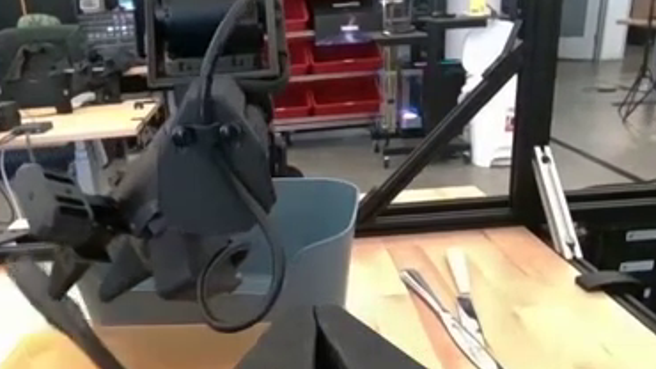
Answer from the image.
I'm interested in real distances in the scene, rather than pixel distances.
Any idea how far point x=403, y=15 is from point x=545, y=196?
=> 3.88 meters.
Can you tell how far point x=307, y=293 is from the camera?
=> 0.50 meters.
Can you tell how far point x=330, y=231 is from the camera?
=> 0.62 meters.
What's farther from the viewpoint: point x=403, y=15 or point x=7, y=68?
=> Point x=403, y=15.
